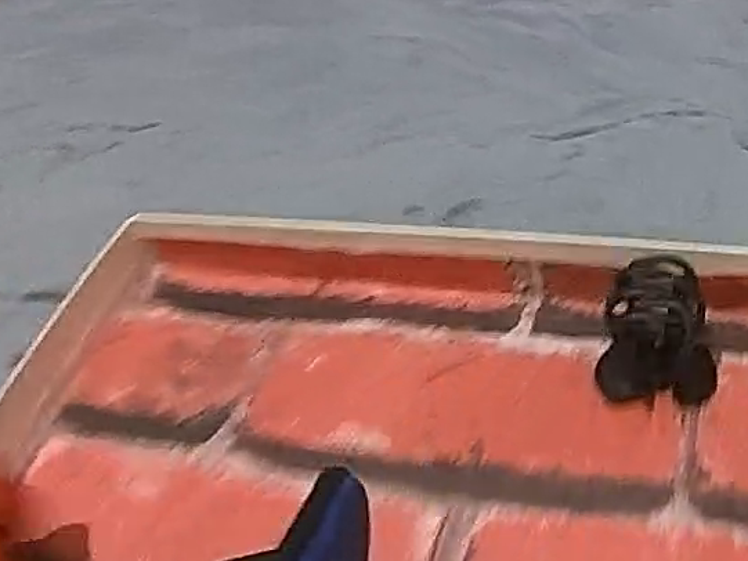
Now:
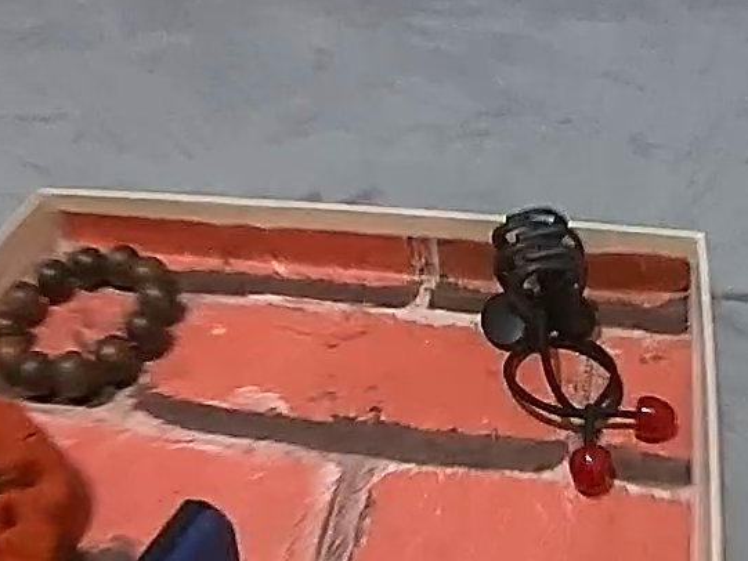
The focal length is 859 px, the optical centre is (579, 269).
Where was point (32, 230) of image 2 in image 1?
[123, 256]
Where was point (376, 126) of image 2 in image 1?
[474, 128]
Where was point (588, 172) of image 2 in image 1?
[694, 175]
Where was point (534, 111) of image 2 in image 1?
[637, 105]
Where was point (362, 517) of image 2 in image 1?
out of view
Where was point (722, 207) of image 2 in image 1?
out of view
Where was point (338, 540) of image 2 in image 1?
out of view
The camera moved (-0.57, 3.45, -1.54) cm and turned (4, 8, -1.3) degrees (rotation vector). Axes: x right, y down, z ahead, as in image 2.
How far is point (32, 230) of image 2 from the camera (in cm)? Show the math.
Same point in image 1: (123, 256)
Lens distortion: too large to triangulate
Estimated depth ≈ 36.5 cm
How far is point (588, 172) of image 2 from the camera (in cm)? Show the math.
Same point in image 1: (694, 175)
Lens distortion: small
Without the rotation = (694, 175) rotated by (-4, -8, 1.3) degrees = (574, 237)
Parallax in y = 237 − 172 = 65 px
Pixels from centre = 237 − 269 = -32 px
Depth = (focal length × move down − pixels from centre × move ahead) ÷ parallax = (859 × 3.45 − (-32) × (-1.54)) ÷ 65 = (2963.55 − 49.28) ÷ 65 = 2914.27 ÷ 65 = 44.8 cm
